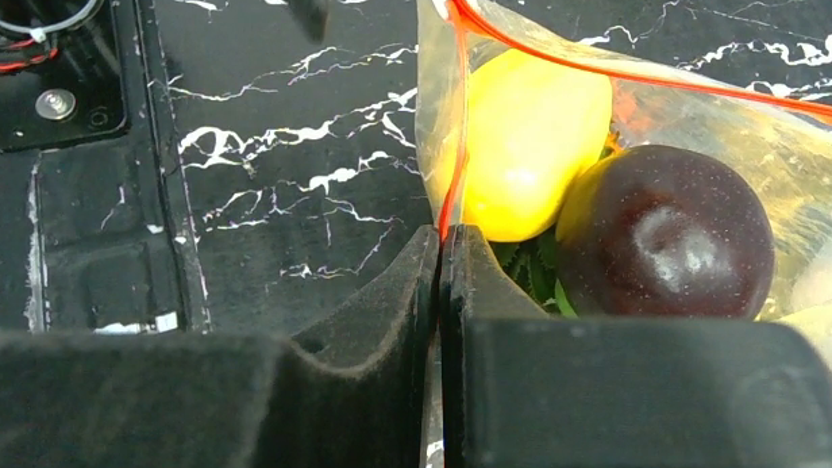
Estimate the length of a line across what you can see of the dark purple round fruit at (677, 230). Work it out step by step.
Real size: about 6.2 cm
Opposite edges: (557, 228), (771, 232)
Size in the image = sqrt((771 - 557)^2 + (232 - 228)^2) = 214 px
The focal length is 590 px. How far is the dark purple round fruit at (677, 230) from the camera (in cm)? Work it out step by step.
Distance = focal length * real size / size in the image = 590 * 6.2 / 214 = 17.1 cm
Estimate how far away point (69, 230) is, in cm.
32.0
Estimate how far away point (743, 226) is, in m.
0.164
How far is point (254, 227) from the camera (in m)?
0.341
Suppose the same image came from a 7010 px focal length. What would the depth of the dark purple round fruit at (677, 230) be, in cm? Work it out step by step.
Distance = focal length * real size / size in the image = 7010 * 6.2 / 214 = 203.1 cm
